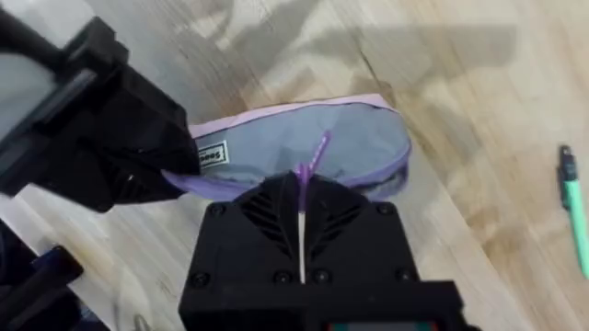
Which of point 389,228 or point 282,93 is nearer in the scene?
point 389,228

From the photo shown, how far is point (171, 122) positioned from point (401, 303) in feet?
0.576

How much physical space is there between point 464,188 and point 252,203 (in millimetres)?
248

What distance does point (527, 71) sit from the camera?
28.4 centimetres

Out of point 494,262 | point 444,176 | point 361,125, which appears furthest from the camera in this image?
point 494,262

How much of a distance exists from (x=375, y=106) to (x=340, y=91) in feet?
0.146

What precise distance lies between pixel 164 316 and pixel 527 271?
422 mm

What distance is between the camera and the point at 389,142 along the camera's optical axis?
9.41 inches

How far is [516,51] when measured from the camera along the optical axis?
28.0 centimetres

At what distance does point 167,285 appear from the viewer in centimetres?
40.8

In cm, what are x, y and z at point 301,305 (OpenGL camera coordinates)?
(0.1, -4.1, -9.4)

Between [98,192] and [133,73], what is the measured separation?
82 millimetres

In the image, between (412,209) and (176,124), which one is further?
(412,209)

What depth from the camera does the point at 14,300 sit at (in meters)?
0.353

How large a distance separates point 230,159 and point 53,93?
0.435 feet

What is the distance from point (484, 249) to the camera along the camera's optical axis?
1.131 ft

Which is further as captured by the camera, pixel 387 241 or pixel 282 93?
pixel 282 93

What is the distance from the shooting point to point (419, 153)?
0.319m

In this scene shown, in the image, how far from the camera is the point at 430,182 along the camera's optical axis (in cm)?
32.8

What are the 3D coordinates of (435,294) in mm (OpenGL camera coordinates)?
(40, -39, -97)

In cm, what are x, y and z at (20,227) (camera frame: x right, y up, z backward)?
(-33.4, -8.1, -40.5)

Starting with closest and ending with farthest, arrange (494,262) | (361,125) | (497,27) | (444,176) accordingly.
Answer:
(361,125) < (497,27) < (444,176) < (494,262)

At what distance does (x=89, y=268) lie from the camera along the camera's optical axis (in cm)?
41.4
